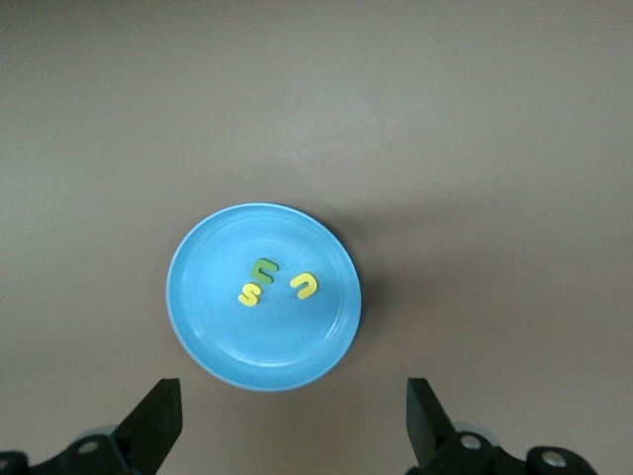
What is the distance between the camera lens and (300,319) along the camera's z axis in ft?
1.315

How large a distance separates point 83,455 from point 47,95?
40.9 centimetres

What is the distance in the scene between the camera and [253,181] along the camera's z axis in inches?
15.15

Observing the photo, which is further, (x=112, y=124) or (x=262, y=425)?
(x=262, y=425)

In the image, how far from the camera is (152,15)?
363 mm

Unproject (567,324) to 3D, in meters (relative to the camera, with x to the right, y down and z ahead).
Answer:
(0.253, 0.084, 0.388)

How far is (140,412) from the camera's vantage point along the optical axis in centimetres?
12.2

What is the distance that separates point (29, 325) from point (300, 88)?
400mm

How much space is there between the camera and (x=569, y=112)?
352 mm

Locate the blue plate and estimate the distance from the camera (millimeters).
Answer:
(267, 346), 408 millimeters

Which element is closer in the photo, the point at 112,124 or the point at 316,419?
the point at 112,124

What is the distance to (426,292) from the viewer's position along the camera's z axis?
393mm

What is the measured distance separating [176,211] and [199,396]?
0.211 metres

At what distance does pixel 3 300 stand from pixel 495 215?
1.770 feet

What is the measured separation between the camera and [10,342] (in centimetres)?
43.9

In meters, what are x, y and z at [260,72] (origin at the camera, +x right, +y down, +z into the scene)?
(-0.056, -0.162, 0.365)

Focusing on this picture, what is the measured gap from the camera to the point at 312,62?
0.360m

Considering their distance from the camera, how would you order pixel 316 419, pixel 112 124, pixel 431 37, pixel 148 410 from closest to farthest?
pixel 148 410
pixel 431 37
pixel 112 124
pixel 316 419
